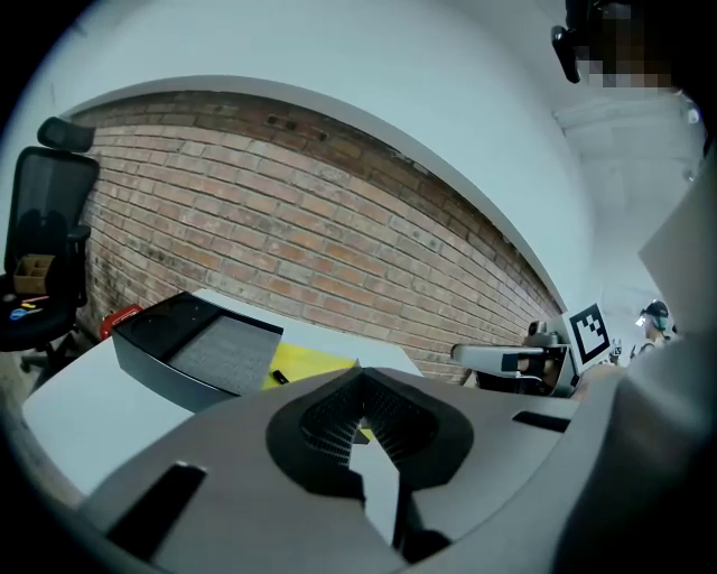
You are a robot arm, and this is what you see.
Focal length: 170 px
distance camera the point at x=413, y=338
(in cm) Round it. Tell me briefly. 71 cm from the camera.
Along the viewing direction, how far away is the point at x=232, y=201? (in cm) Round it. Tell me briefly. It's roughly 44 cm from the lens.
Tell me if the point at x=412, y=238 is nearer to the camera than 100 cm. yep
depth of the point at x=474, y=267
(in cm) Round it. Tell me briefly. Around 71 cm.
Depth of the point at x=266, y=369 from the viewer? (in cm) Round it. Tell me briefly. Close to 24 cm.
